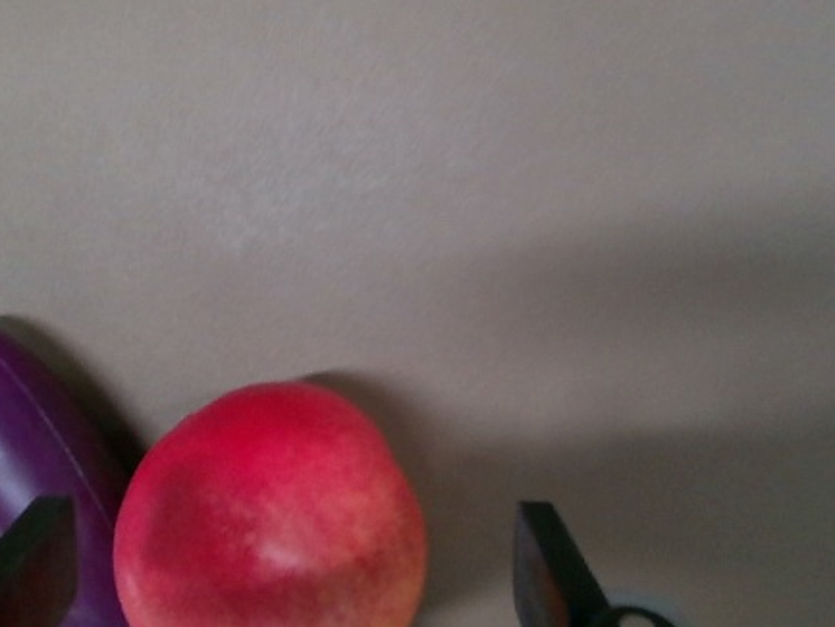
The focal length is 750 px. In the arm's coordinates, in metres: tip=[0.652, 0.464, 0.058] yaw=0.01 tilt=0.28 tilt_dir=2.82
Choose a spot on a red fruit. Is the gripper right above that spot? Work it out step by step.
Red fruit: at (270, 541)
Going straight down, the gripper lands at: (301, 517)
Offset right in the image ≈ -0.004 m
Offset up in the image ≈ -0.003 m
Image right, in the arm's axes = (cos(yaw), sin(yaw)) = (cos(0.01), sin(0.01)) = (1.000, 0.010)
Image up, in the arm's axes = (-sin(yaw), cos(yaw)) = (-0.010, 1.000)
Move = offset right · image right + offset up · image up = -0.004 · (1.000, 0.010) + (-0.003) · (-0.010, 1.000) = (-0.004, -0.003) m
New position = tip + move = (0.652, 0.464) + (-0.004, -0.003) = (0.648, 0.461) m
Distance to move = √((-0.004)² + (-0.003)²) = 0.005 m
Lined up (within 0.02 m)? 0.005 < 0.02, so yes
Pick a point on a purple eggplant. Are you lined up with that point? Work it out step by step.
Purple eggplant: at (18, 440)
Going straight down, the gripper lands at: (301, 517)
Offset right in the image ≈ -0.095 m
Offset up in the image ≈ 0.003 m
Image right, in the arm's axes = (cos(yaw), sin(yaw)) = (cos(0.01), sin(0.01)) = (1.000, 0.010)
Image up, in the arm's axes = (-sin(yaw), cos(yaw)) = (-0.010, 1.000)
Move = offset right · image right + offset up · image up = -0.095 · (1.000, 0.010) + 0.003 · (-0.010, 1.000) = (-0.095, 0.002) m
New position = tip + move = (0.652, 0.464) + (-0.095, 0.002) = (0.557, 0.466) m
Distance to move = √((-0.095)² + 0.002²) = 0.095 m
Lined up (within 0.02 m)? 0.095 ≥ 0.02, so no
